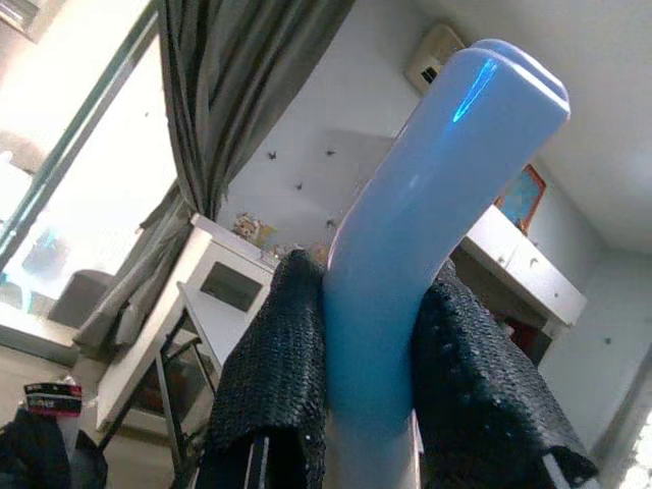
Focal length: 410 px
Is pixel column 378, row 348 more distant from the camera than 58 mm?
Yep
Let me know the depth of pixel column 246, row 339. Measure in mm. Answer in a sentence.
From the viewpoint of this photo, pixel column 246, row 339 is 71 mm away.
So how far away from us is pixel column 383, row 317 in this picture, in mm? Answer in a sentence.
In camera coordinates, pixel column 383, row 317 has a depth of 74 mm.
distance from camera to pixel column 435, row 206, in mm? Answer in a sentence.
The camera depth at pixel column 435, row 206 is 73 mm.
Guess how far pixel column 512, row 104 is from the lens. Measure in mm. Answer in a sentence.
Relative to the camera, pixel column 512, row 104 sits at a depth of 70 mm.
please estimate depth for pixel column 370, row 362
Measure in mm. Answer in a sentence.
The distance between the lens and pixel column 370, row 362 is 75 mm.
